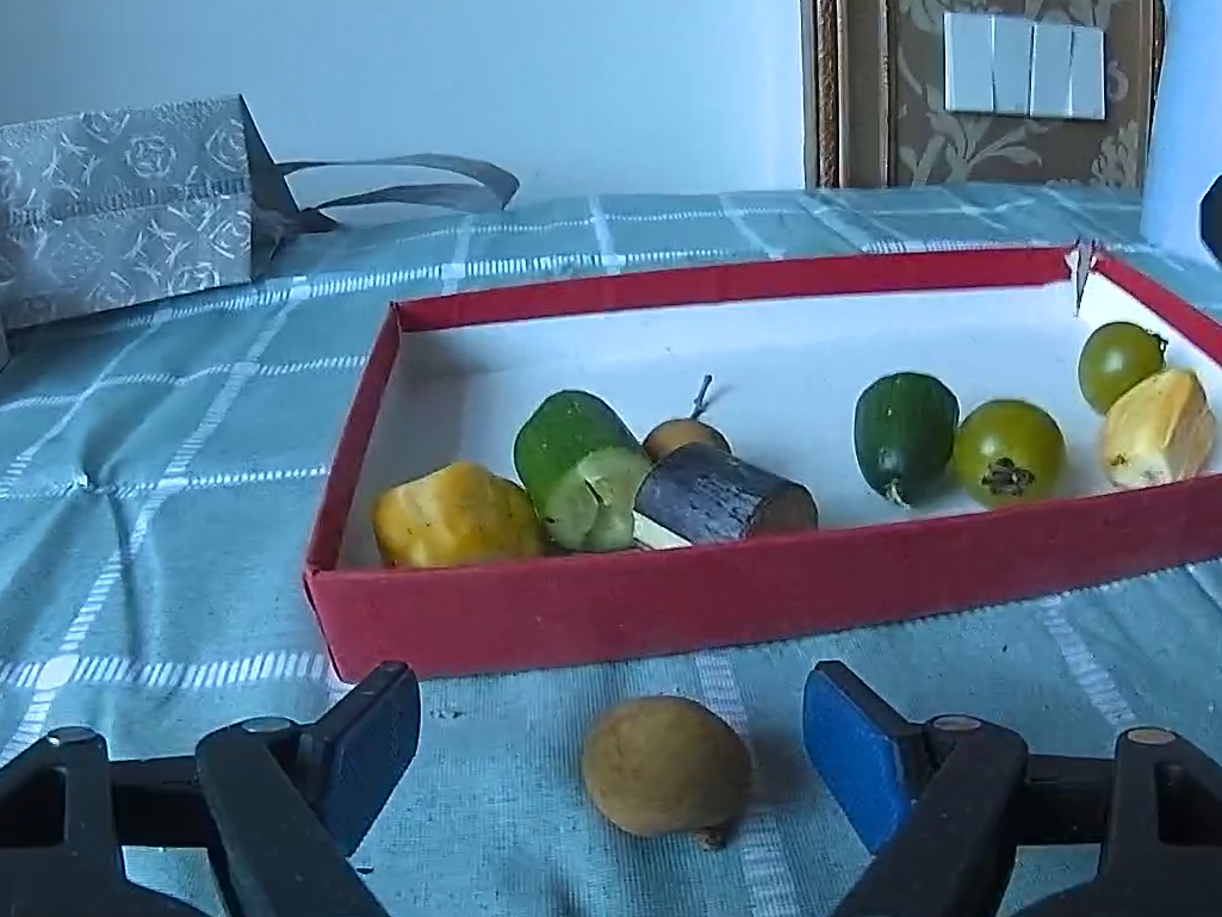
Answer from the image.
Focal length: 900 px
need width of the small brown round longan at (667, 766)
(in inches) Return JSON.
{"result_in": 1.3}
Which of the shallow red cardboard tray at (816, 596) and the checked tablecloth at (29, 578) is at the greater distance from the camera? Return JSON.
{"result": "checked tablecloth"}
depth from camera for the small brown round longan at (667, 766)
(in inches) Return JSON.
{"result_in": 6.2}
